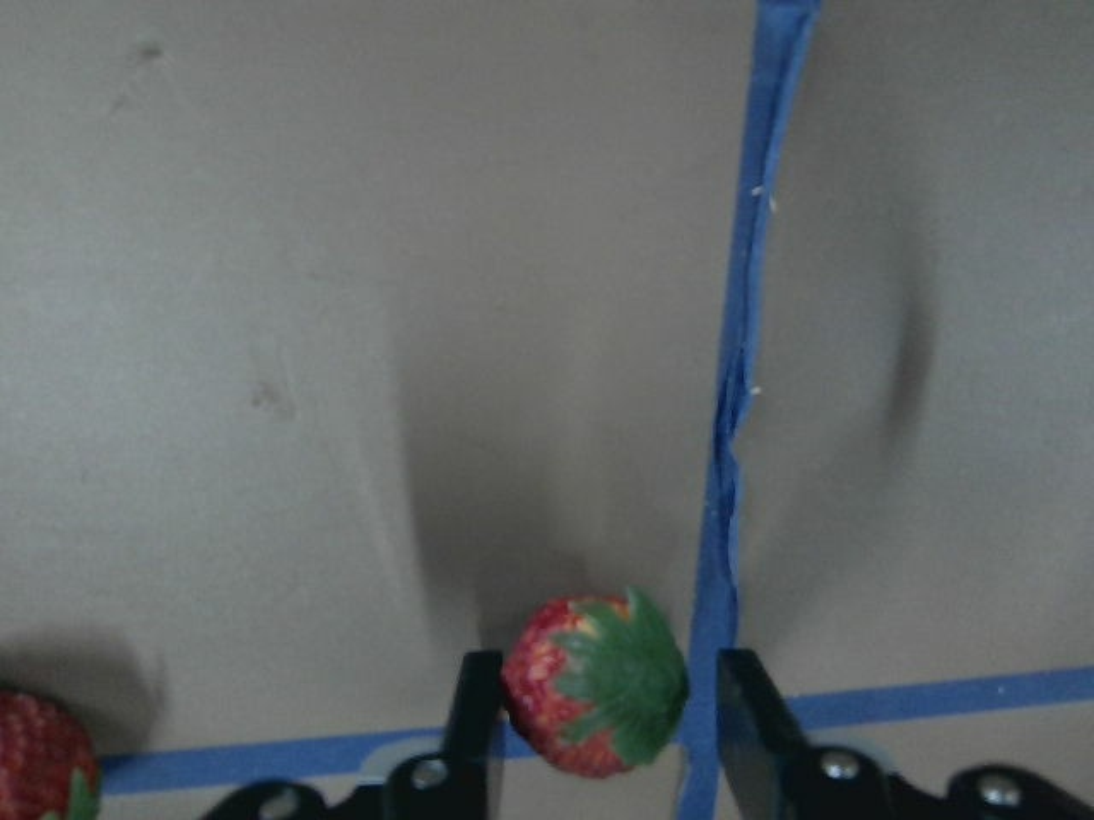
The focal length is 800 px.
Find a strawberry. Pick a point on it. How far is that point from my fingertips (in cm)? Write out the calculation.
Where the fingertips would meet: at (609, 698), depth ~ 16.0 cm
Strawberry: at (594, 675), depth ~ 13.9 cm
Forward = object depth - fingertip depth = 13.9 - 16.0 = -2.1 cm
Right of the fingertips ~ -0.4 cm
Down from the fingertips ~ -1.2 cm
Total distance = sqrt(forward**2 + right**2 + down**2) = sqrt((-2.1)**2 + (-0.4)**2 + (-1.2)**2) = 2.5 cm
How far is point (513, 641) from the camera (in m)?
0.164
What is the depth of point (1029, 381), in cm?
15.7
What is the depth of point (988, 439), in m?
0.161
